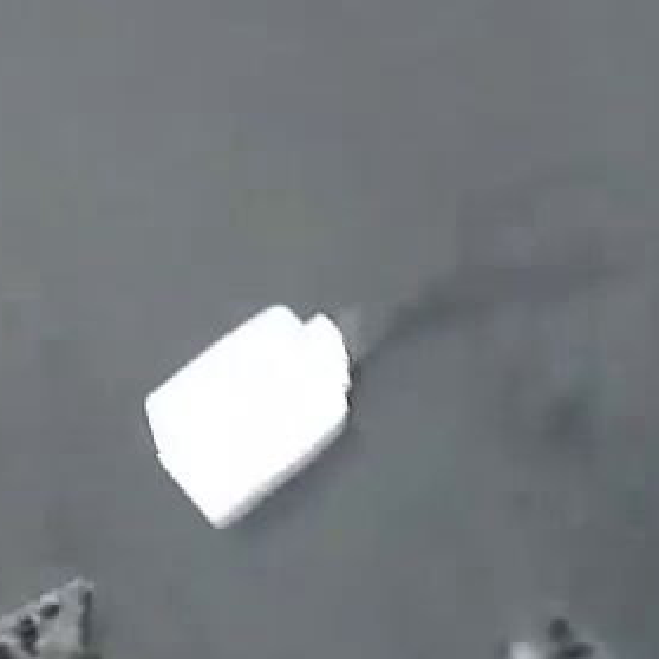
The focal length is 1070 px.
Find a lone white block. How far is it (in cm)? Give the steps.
Pixel: (251, 409)
Edges: (171, 474), (344, 338)
Apparent span = sqrt((344 - 171)^2 + (474 - 338)^2) = 220 px
Physical span: about 6.1 cm
Distance from the camera = focal length * physical span / apparent span = 1070 * 6.1 / 220 = 29.7 cm
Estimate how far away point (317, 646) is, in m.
0.28
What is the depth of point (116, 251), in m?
0.31
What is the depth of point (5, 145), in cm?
32.0
